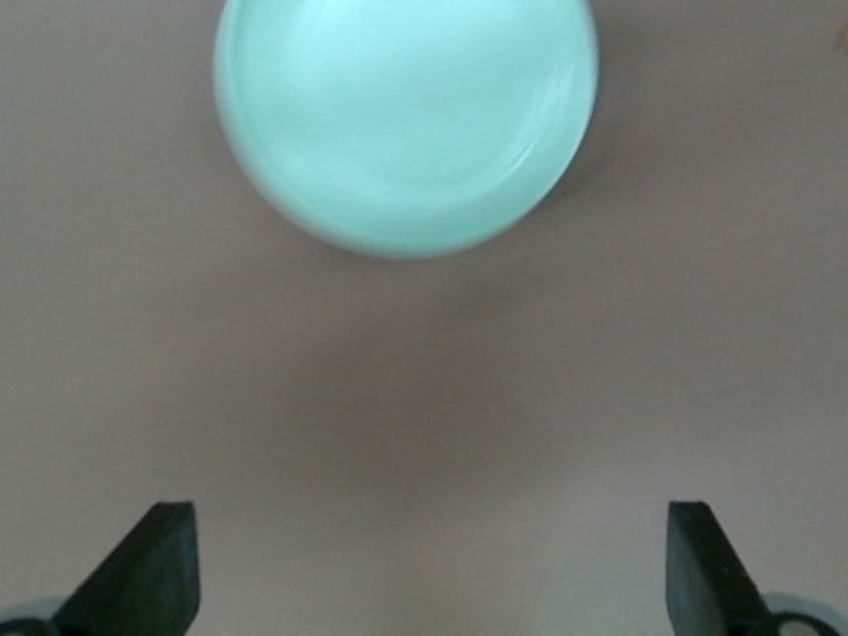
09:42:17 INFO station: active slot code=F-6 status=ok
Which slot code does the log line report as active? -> The active slot code is F-6.
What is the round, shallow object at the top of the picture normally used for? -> It looks like a dish, which is normally used for holding or serving food.
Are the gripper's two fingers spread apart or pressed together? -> Spread apart
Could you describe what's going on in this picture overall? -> A camera looks at a plain greyish-brown surface with a glossy, pale turquoise round dish partly cut off by the top edge. Two dark gripper fingers reach in from the bottom corners, and a tiny bit of something reddish shows at the upper right edge.
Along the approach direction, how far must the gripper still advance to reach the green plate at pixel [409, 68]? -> approx. 285mm
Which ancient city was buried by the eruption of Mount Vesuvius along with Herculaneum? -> Pompeii
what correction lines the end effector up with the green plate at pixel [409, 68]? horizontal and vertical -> left: 31mm, up: 120mm
